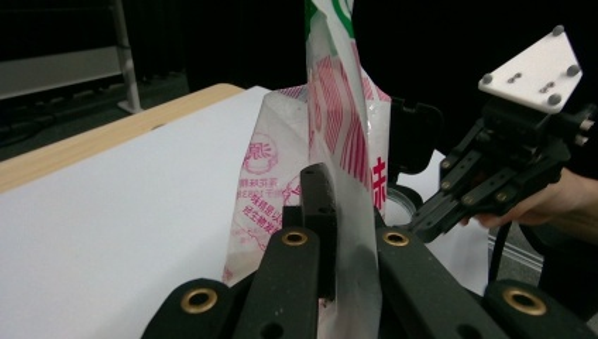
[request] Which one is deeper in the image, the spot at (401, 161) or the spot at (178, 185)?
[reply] the spot at (178, 185)
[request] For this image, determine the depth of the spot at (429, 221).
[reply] 0.241 m
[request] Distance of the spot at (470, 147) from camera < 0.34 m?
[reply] yes
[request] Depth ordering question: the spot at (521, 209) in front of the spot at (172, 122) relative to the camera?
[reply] yes
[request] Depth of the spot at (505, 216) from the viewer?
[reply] 0.261 m
